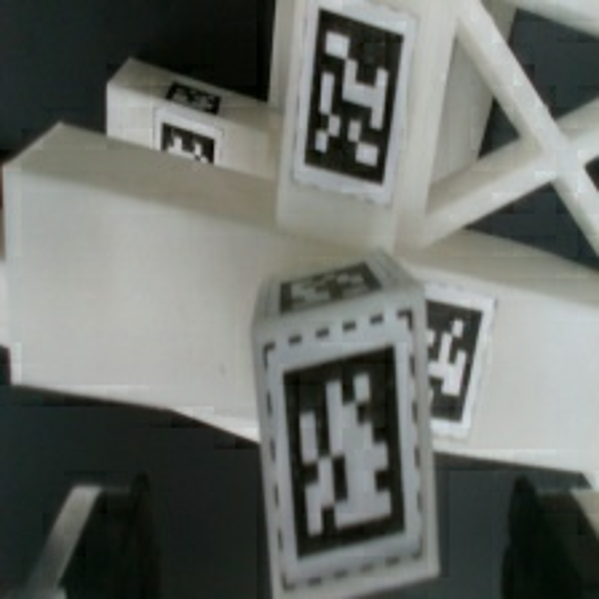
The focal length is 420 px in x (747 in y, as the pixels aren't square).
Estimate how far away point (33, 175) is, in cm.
9.2
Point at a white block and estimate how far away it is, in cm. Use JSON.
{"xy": [340, 354], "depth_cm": 7.1}
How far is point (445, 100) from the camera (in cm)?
17.1
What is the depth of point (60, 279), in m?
0.10
